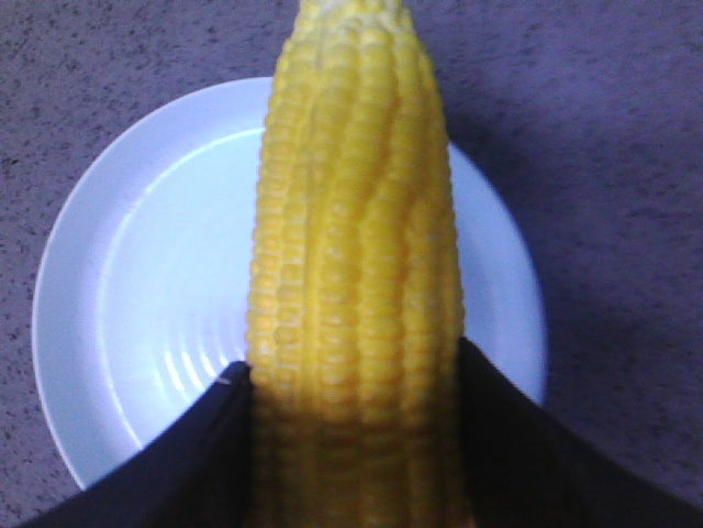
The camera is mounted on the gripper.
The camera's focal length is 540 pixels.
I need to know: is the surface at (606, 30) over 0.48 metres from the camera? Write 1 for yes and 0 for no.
0
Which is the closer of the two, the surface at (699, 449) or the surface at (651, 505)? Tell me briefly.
The surface at (651, 505), it seems.
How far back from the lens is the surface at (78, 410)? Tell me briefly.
0.204 metres or so.
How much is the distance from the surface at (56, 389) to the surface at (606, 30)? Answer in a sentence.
I get 0.249 metres.
